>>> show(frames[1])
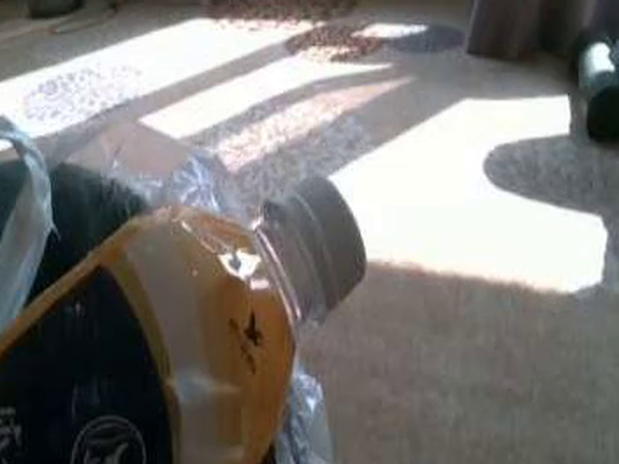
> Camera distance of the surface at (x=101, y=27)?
6.8 feet
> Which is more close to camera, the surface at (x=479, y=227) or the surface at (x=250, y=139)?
The surface at (x=479, y=227)
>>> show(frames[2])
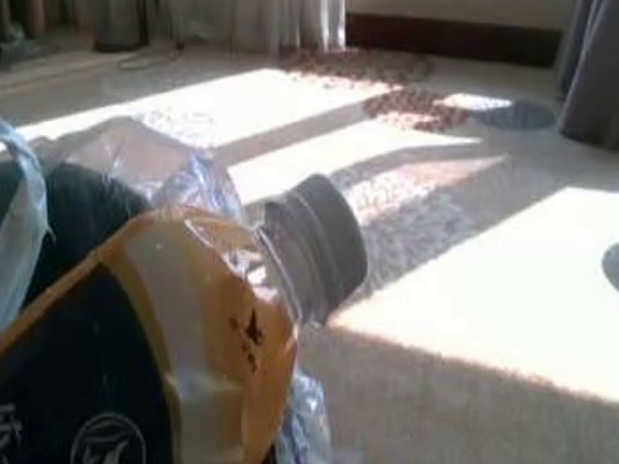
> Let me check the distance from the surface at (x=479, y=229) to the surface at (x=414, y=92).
2.5 feet
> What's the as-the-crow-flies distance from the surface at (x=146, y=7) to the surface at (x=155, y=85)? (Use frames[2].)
1.8 feet
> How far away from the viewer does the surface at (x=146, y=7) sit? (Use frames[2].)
7.6 feet
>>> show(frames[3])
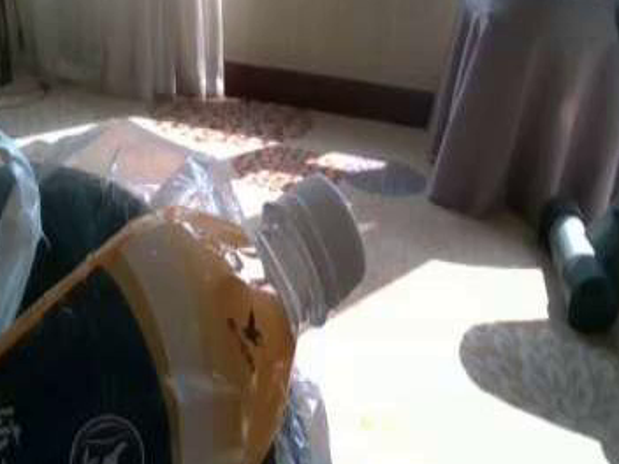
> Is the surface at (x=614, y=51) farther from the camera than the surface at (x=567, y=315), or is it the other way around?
The surface at (x=614, y=51)
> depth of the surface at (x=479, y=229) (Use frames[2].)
3.8 feet
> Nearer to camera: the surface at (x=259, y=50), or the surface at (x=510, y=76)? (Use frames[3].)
The surface at (x=510, y=76)
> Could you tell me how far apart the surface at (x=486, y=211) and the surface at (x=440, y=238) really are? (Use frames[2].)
0.5 feet
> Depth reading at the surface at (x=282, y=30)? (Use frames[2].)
7.2 feet
